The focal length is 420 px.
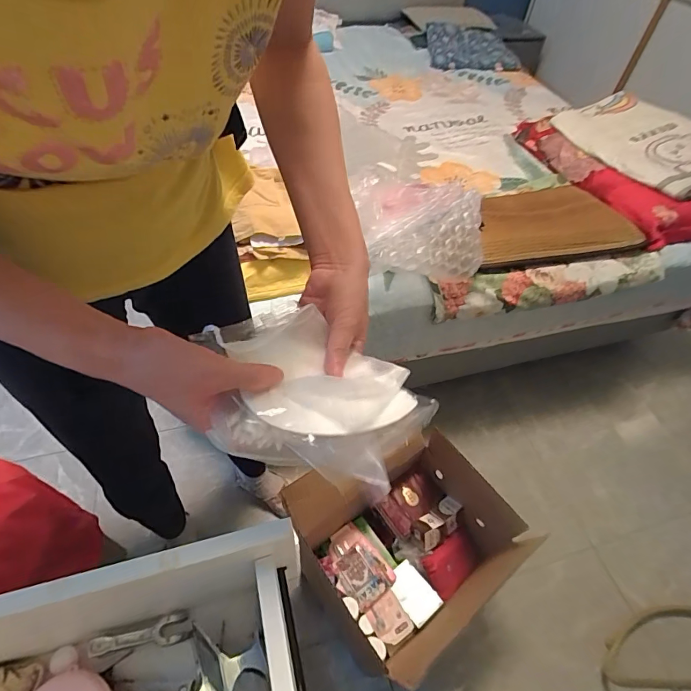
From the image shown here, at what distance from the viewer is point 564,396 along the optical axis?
1359 millimetres

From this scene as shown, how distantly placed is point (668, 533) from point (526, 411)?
0.471m

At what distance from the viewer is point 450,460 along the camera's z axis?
0.882 m

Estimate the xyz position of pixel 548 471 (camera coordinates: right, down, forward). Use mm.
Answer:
(572, 355, 1173)

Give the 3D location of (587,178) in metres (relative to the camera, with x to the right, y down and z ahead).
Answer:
(0.751, -0.518, 1.288)

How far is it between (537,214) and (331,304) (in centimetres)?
109.4

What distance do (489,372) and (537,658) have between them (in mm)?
835

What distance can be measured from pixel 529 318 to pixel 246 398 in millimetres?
902

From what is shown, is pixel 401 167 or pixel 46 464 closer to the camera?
pixel 46 464

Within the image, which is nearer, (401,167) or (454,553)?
(454,553)

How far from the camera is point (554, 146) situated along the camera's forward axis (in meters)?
1.418

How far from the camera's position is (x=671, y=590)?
1020 millimetres

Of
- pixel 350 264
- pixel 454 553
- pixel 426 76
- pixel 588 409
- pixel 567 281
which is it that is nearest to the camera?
pixel 350 264

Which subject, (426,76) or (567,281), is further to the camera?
(426,76)

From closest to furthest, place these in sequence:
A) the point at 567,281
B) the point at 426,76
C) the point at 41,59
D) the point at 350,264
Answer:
the point at 41,59 → the point at 350,264 → the point at 567,281 → the point at 426,76

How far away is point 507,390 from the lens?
1.428 m

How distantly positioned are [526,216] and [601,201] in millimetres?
192

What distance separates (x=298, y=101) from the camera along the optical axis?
14.99 inches

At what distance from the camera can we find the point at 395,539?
0.940 meters

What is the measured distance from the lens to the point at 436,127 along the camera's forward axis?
155.5cm

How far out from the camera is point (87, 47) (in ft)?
0.573

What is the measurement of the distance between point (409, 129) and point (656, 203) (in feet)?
2.807

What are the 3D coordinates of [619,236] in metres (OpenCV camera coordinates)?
(0.696, -0.276, 1.056)
